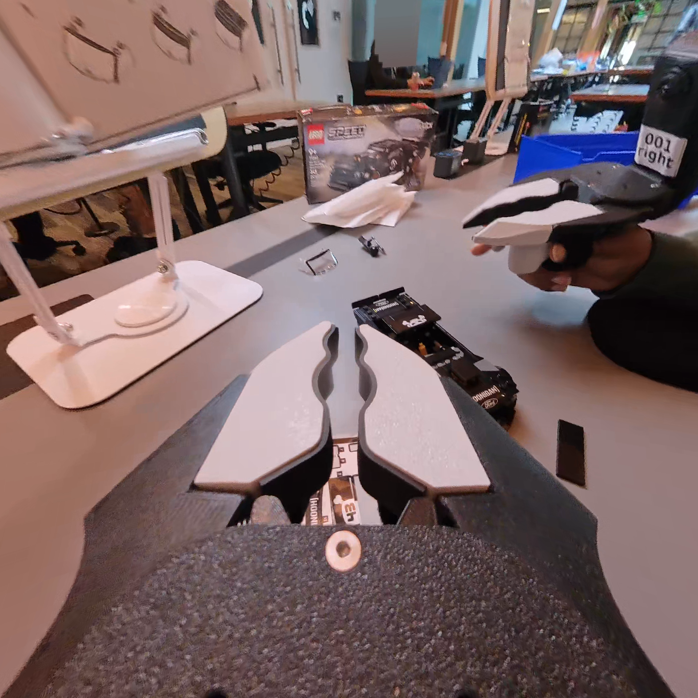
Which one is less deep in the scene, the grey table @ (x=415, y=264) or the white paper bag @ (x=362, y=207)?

the grey table

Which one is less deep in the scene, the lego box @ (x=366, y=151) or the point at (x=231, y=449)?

the point at (x=231, y=449)

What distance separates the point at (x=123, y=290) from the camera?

37.1 centimetres

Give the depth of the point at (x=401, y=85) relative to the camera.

290.2 centimetres

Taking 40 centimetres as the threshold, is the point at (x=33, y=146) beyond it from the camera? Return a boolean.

false

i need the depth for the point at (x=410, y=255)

43.9 centimetres

